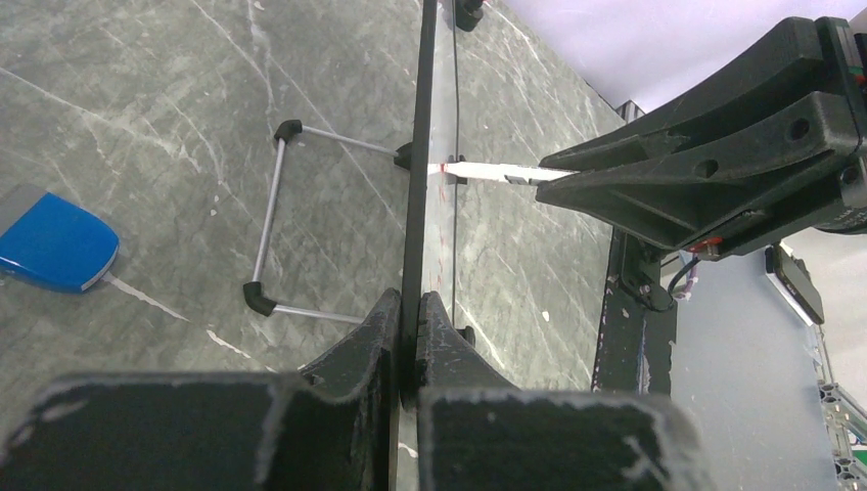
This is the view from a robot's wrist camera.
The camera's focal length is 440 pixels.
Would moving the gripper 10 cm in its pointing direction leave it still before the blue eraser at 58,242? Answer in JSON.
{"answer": false}
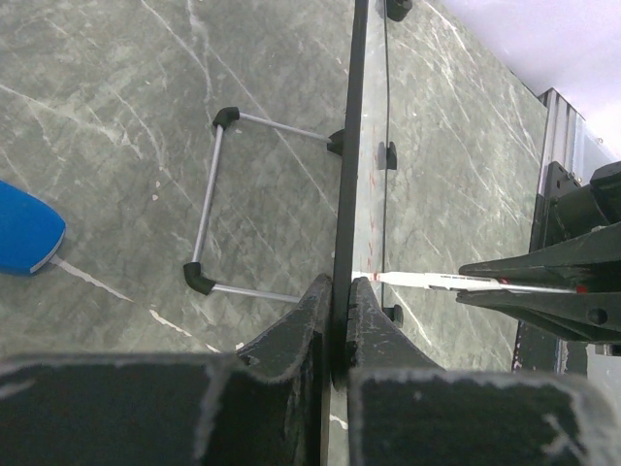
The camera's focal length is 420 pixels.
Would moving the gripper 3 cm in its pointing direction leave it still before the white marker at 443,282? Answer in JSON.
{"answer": true}
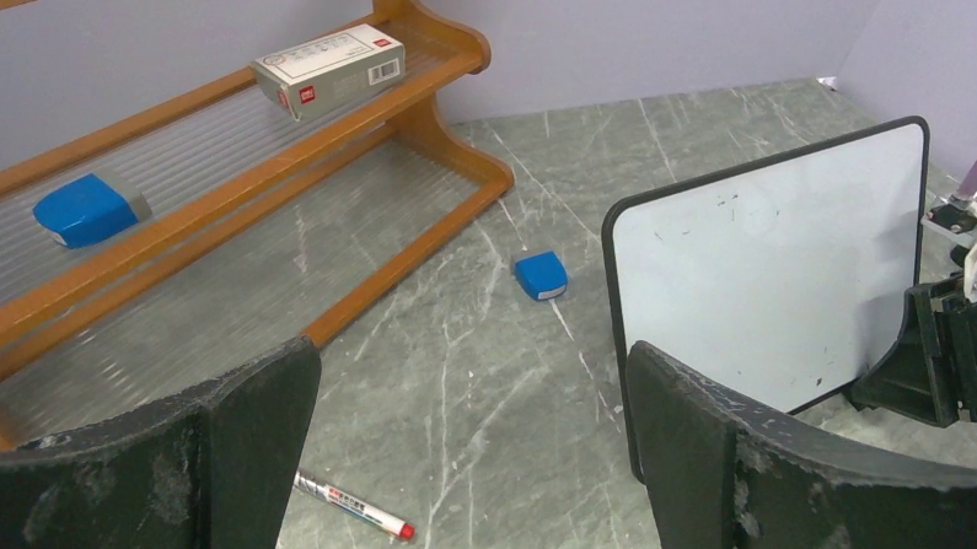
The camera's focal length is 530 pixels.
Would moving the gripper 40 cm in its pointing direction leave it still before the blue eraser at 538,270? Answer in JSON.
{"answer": false}
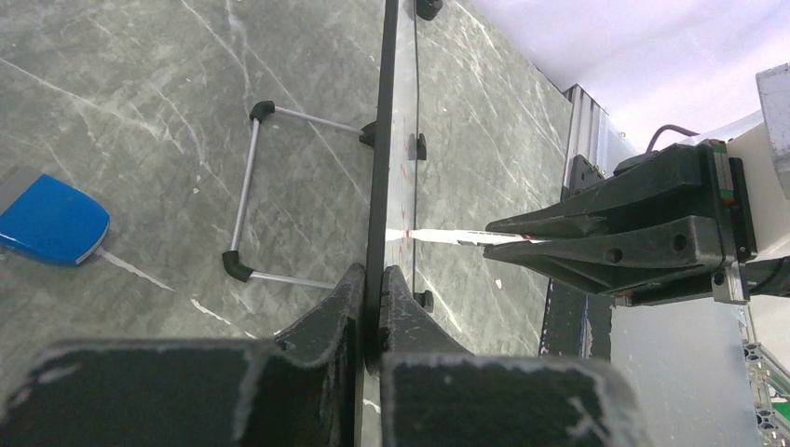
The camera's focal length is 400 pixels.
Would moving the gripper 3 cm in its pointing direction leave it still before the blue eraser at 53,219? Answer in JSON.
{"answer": true}
